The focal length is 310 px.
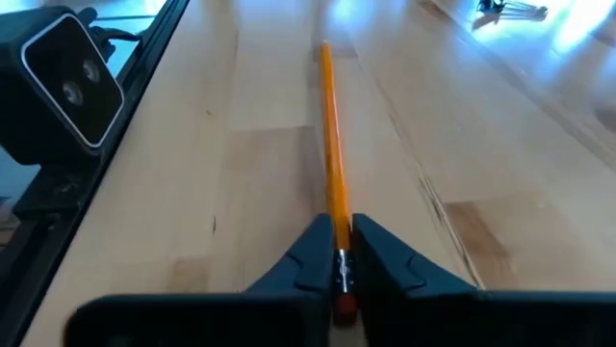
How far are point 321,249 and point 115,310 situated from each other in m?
0.050

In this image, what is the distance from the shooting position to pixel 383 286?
70mm

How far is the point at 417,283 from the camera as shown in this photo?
0.061 metres

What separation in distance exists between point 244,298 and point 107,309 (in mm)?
15

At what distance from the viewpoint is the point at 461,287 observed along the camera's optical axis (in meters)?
0.061

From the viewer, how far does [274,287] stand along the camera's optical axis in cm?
6.0

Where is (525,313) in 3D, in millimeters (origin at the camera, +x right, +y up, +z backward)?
(24, -15, -34)

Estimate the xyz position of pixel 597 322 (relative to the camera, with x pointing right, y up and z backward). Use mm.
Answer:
(32, -17, -35)

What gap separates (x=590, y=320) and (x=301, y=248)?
2.16 inches

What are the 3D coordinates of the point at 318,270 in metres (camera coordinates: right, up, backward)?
(0.001, -0.020, -0.067)

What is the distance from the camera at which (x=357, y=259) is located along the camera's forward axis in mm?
90

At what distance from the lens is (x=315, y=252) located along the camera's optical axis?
7.6cm

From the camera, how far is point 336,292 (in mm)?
88

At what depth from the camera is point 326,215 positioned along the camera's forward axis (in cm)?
10.0

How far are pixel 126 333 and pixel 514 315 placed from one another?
44 mm

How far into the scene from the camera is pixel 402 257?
2.87 inches
